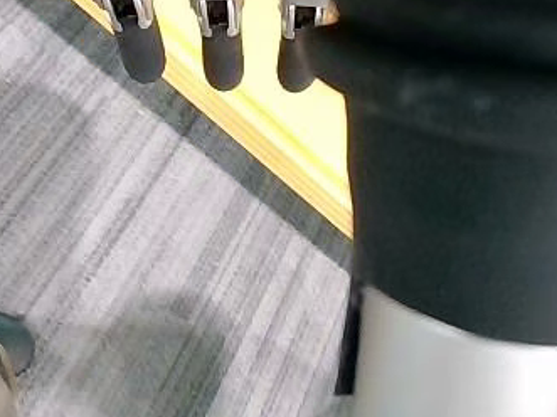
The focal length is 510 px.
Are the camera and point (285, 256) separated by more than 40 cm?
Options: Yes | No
Yes
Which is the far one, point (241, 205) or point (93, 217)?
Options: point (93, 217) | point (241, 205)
point (241, 205)
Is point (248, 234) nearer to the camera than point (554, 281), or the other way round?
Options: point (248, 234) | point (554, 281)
point (554, 281)
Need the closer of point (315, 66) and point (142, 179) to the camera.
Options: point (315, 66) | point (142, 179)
point (315, 66)
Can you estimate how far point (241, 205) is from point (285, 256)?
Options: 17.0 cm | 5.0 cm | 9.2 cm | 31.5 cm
9.2 cm
